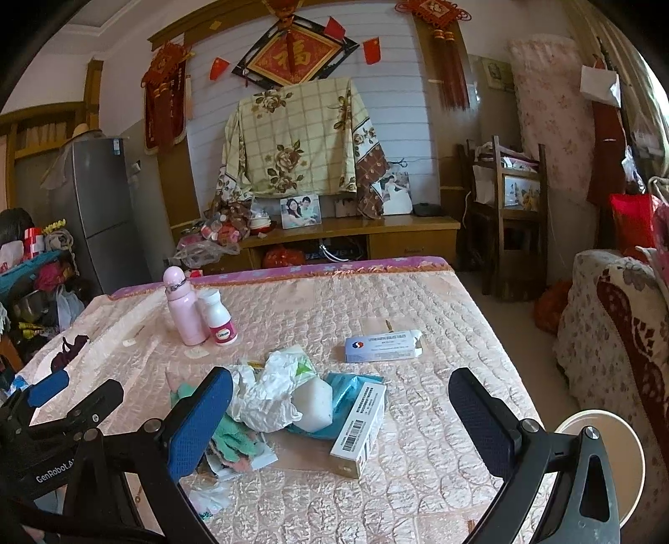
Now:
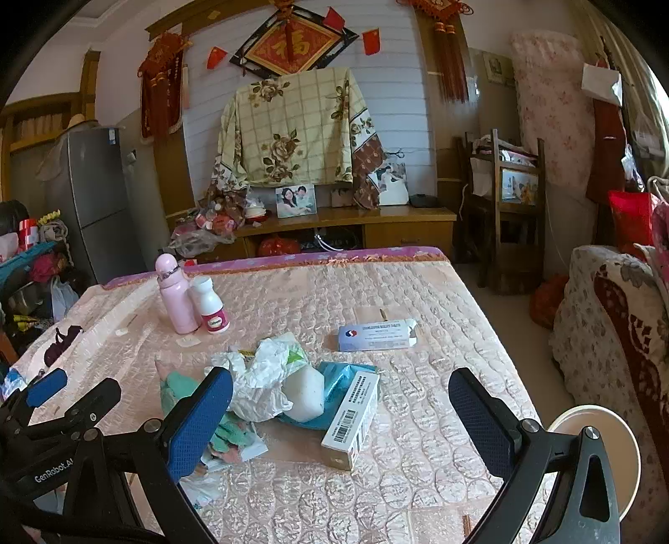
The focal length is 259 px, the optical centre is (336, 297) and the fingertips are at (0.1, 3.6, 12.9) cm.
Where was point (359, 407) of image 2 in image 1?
[367, 417]
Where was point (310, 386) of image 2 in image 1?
[319, 397]
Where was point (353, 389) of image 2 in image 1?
[361, 400]
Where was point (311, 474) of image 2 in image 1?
[320, 482]
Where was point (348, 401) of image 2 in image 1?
[356, 412]
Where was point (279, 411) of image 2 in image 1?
[289, 422]
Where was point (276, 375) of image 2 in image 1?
[285, 387]
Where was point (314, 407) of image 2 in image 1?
[322, 418]
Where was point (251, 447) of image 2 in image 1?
[261, 456]
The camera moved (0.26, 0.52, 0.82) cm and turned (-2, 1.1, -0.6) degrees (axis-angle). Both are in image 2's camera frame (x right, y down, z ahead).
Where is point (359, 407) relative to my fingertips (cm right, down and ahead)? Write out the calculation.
Match in image 1: (367, 417)
Lens distortion: small
Without the rotation = (367, 417) rotated by (2, -1.1, 0.6) degrees = (360, 406)
Shift in x = 360 − 359 = 1 px, too small to triangulate
Depth ≈ 25.6 cm
Right of the camera ≈ 2.5 cm
Down from the camera ≈ 11.6 cm
Offset = (right, down, depth) − fingertips = (2.5, 11.6, 25.6) − (0.1, 3.6, 12.9) = (2.4, 8.0, 12.7) cm
Between the fingers? no
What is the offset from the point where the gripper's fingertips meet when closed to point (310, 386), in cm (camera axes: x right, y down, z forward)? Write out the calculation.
Match in image 1: (319, 397)
Lens distortion: small
Without the rotation = (319, 397) rotated by (2, -1.1, 0.6) degrees = (313, 387)
Shift in x = 313 − 310 = 3 px, too small to triangulate
Depth ≈ 27.5 cm
Right of the camera ≈ -2.9 cm
Down from the camera ≈ 9.9 cm
Offset = (right, down, depth) − fingertips = (-2.9, 9.9, 27.5) − (0.1, 3.6, 12.9) = (-3.0, 6.3, 14.6) cm
Between the fingers? no
